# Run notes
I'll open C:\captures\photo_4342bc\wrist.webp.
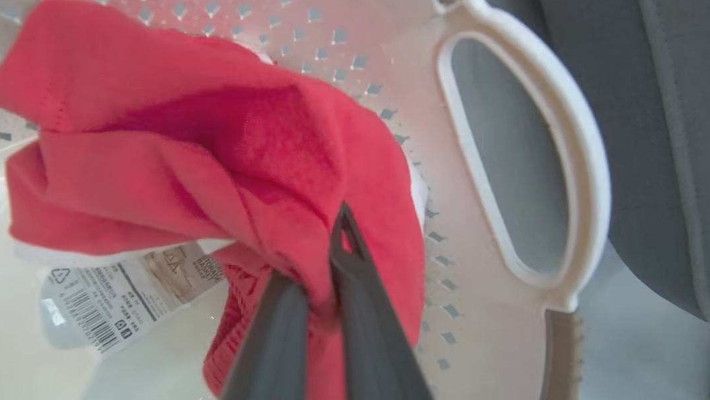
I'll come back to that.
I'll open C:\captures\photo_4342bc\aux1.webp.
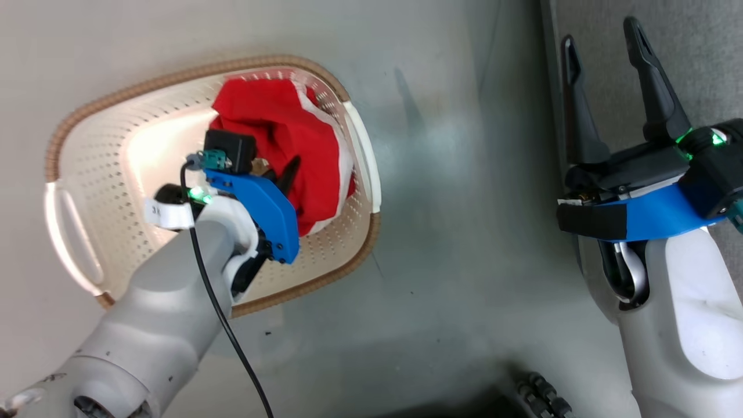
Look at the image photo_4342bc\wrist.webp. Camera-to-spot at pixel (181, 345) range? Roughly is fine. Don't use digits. Twenty centimetres.
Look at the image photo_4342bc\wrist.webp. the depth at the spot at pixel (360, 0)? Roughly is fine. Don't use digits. Eleven centimetres.
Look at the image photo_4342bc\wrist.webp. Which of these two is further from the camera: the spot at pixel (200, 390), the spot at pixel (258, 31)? The spot at pixel (200, 390).
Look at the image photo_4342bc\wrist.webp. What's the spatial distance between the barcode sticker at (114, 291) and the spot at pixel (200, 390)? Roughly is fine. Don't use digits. Eight centimetres.
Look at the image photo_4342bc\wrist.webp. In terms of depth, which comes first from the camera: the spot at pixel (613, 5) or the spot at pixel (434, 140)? The spot at pixel (434, 140).
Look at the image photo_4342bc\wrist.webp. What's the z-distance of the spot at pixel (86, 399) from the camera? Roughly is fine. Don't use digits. Eighteen centimetres.
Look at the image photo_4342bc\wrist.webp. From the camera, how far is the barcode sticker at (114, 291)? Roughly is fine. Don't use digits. Eighteen centimetres.
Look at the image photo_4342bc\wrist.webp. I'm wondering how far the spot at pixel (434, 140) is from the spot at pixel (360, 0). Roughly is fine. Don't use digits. Six centimetres.
